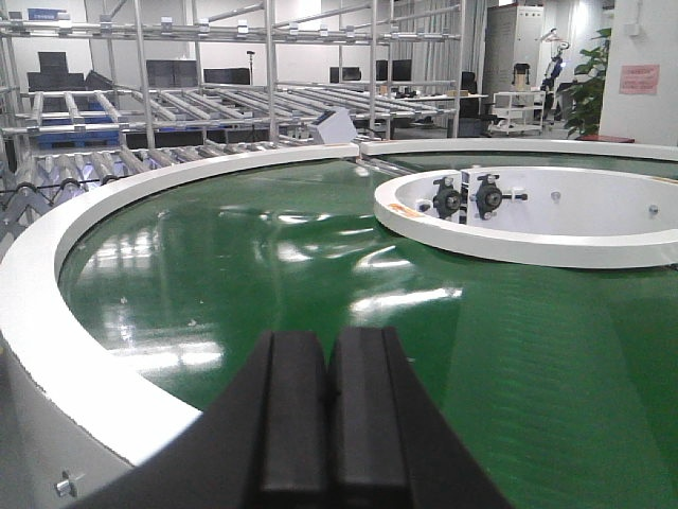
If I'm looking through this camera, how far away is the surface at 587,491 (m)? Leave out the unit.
0.332
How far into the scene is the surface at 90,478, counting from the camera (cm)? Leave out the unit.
34.6
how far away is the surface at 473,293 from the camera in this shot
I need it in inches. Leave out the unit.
24.4
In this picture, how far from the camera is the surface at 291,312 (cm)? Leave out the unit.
57.6
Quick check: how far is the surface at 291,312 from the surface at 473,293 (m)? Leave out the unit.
0.215
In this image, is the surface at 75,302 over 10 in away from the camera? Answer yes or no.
Yes.
